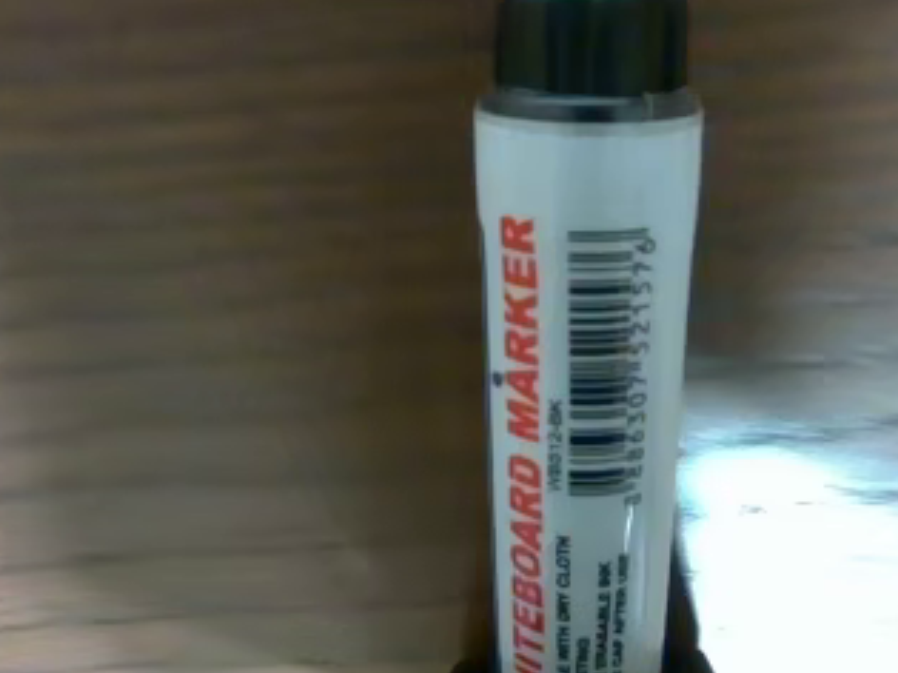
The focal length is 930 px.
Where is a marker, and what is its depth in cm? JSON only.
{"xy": [591, 109], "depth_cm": 5.8}
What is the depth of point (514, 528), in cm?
7.1
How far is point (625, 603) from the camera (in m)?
0.071
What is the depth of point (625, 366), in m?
0.063
